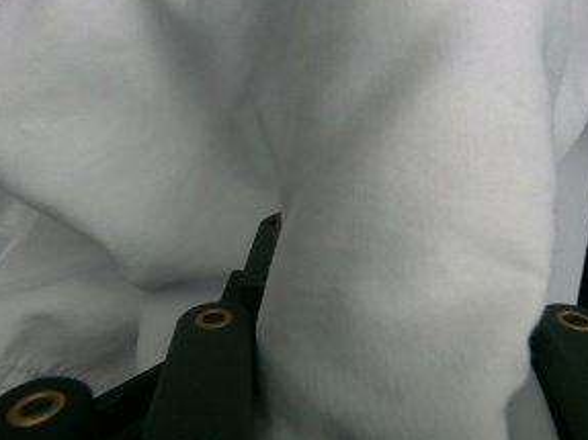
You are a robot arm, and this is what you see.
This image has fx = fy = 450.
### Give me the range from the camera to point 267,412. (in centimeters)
6.8 cm

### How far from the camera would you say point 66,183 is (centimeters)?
12.4 cm

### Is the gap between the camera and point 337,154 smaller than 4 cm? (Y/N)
N

